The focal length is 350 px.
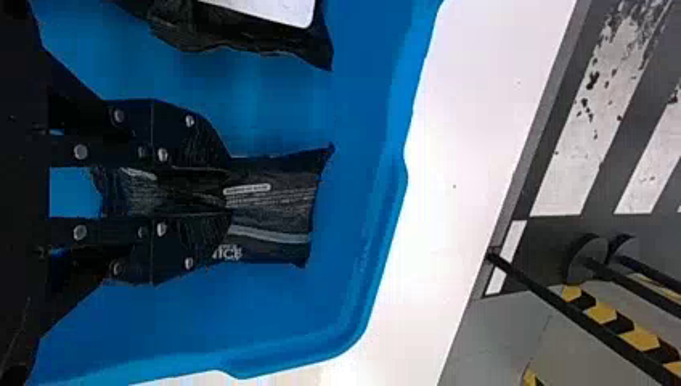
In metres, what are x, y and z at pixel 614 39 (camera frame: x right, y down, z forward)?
(1.113, -0.621, 1.402)

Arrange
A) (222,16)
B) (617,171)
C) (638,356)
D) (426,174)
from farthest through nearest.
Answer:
(617,171), (638,356), (426,174), (222,16)

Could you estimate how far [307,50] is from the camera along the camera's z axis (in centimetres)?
17.7

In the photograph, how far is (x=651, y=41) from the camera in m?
1.496

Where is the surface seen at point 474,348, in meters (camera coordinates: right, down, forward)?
(0.726, 0.850, 1.876)

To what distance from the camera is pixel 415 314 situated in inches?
13.36

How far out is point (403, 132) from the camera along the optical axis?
0.171m

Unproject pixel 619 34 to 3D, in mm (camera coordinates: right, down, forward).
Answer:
(1133, -640, 1403)

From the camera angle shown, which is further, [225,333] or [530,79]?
[530,79]

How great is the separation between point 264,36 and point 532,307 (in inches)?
87.90

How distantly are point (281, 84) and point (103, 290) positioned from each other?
0.152m

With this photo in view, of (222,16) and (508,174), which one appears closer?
(222,16)

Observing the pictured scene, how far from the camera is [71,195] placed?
0.180 meters

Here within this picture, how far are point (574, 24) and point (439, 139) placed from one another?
141.9cm

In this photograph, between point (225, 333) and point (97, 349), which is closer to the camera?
point (97, 349)

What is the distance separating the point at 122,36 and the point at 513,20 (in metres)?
0.253

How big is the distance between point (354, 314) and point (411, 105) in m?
0.122

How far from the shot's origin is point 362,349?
12.91 inches

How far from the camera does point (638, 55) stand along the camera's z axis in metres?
1.501

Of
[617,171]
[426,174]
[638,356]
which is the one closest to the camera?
[426,174]

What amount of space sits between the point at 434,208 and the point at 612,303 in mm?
2229

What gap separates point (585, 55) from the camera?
137.1 centimetres

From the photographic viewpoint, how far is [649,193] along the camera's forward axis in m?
2.020
